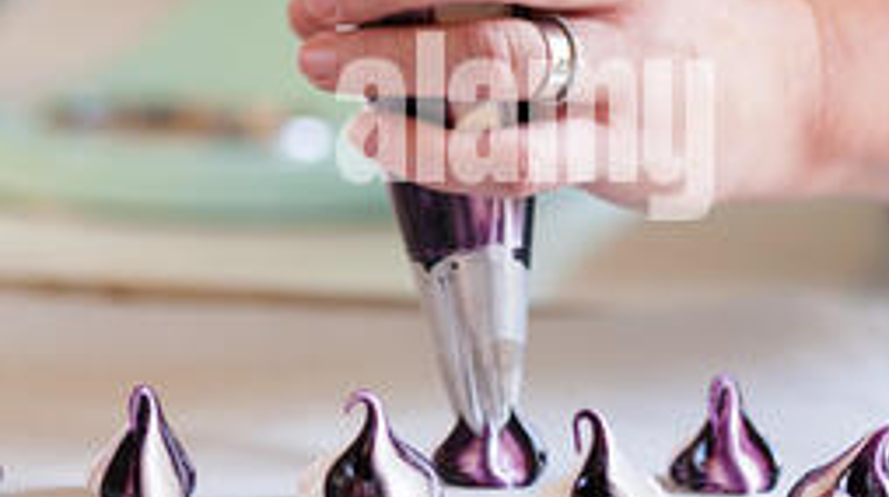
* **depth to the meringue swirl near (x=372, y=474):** 75.5cm.
